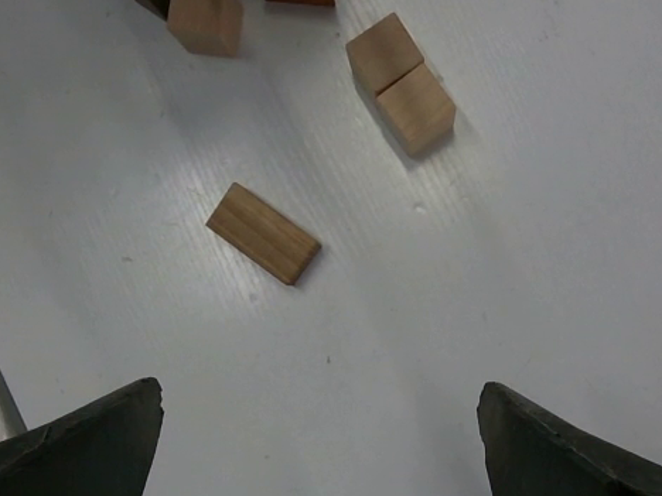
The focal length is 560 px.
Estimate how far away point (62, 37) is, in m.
0.337
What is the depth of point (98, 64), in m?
0.334
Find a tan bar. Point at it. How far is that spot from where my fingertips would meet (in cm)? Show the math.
Where the fingertips would meet: pixel (318, 394), depth ≈ 14.9 cm
Tan bar: pixel (263, 232), depth ≈ 30.7 cm
Ahead = object depth − fingertip depth = 30.7 − 14.9 = 15.8 cm
Right of the fingertips ≈ -3.6 cm
Down from the fingertips ≈ -7.0 cm
Straight-line distance = √(ahead² + right² + down²) = √(15.8² + (-3.6)² + (-7.0)²) = 17.7 cm
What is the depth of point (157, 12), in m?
0.309
